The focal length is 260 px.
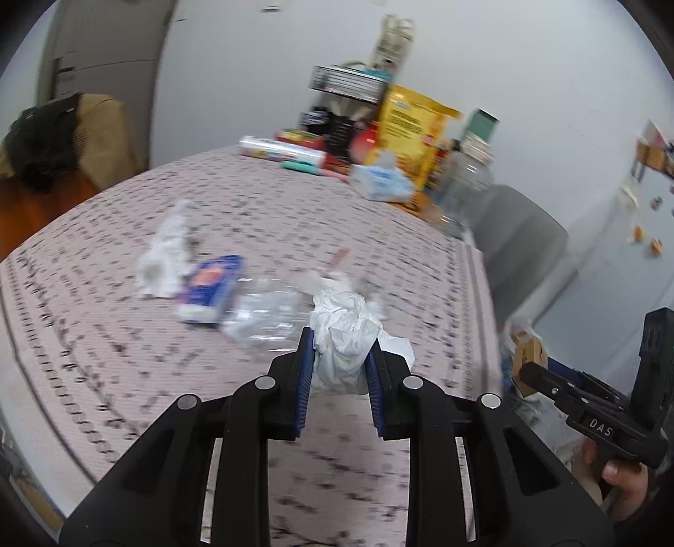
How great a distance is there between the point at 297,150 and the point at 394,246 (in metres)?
0.330

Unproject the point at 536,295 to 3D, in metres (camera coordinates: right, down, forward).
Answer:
(0.979, 0.124, 0.994)

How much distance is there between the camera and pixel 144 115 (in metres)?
1.129

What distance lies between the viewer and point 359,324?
0.367 ft

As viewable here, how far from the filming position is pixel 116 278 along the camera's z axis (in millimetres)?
205

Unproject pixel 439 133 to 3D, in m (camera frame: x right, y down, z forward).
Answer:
(0.287, -0.382, 0.612)

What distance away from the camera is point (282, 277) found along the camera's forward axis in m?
0.290

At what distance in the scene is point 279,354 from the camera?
218 millimetres

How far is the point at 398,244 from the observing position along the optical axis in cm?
43.7

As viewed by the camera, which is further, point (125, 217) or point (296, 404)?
point (125, 217)

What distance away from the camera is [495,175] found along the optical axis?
32.60 inches

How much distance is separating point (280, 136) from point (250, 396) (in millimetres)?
645

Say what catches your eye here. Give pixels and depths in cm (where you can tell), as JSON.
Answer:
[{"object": "crushed clear plastic bottle", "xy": [266, 316]}, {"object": "tabletop", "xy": [105, 337]}, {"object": "blue tissue packet", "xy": [211, 286], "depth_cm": 20.7}, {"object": "crumpled white tissue", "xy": [343, 333], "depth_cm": 10.9}]

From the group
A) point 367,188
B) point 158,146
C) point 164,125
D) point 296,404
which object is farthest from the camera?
point 158,146

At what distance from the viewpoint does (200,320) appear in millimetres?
193

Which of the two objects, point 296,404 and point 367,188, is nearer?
point 296,404

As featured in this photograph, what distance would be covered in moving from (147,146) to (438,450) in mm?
2078

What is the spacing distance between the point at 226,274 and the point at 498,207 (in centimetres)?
92.5
